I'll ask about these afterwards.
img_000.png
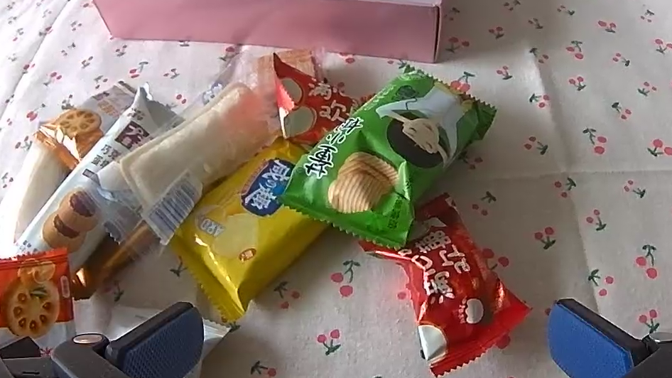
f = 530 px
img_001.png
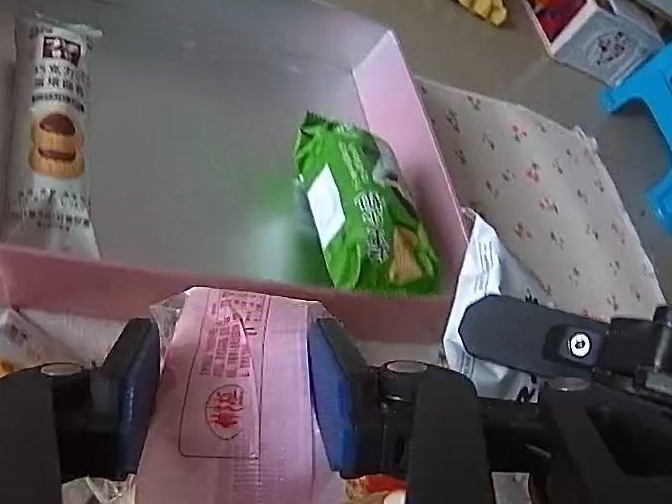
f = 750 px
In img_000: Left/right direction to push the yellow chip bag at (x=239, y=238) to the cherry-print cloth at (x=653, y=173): right.
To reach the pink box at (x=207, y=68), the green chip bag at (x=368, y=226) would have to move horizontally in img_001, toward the left.
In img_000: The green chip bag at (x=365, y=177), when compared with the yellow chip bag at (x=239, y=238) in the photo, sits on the right.
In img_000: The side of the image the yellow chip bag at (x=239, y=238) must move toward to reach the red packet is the right.
